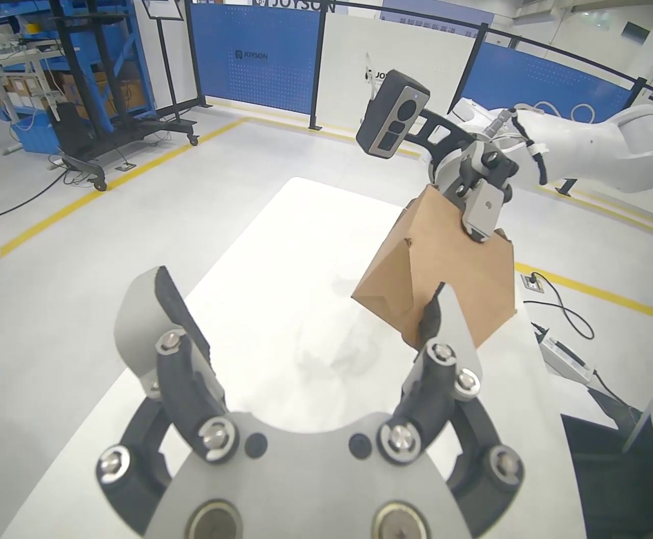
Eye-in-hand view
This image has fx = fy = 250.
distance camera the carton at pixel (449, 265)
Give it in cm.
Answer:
I'd say 14 centimeters.
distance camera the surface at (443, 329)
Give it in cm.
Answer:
I'd say 9 centimeters.
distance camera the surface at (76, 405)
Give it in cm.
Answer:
I'd say 76 centimeters.
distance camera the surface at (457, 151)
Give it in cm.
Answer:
I'd say 24 centimeters.
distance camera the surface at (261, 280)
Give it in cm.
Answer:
I'd say 42 centimeters.
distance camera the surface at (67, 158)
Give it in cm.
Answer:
I'd say 152 centimeters.
